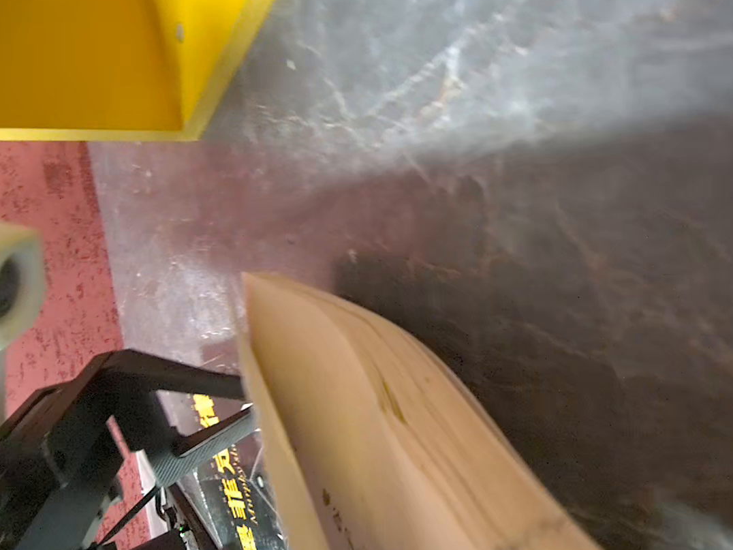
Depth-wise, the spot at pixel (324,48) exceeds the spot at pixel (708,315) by 88 millimetres.
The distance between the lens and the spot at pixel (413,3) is 142 millimetres.
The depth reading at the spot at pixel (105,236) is 598 millimetres.
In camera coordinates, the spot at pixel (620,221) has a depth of 102 millimetres.
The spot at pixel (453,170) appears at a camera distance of 138 millimetres.
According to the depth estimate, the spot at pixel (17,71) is 236 millimetres from the camera.
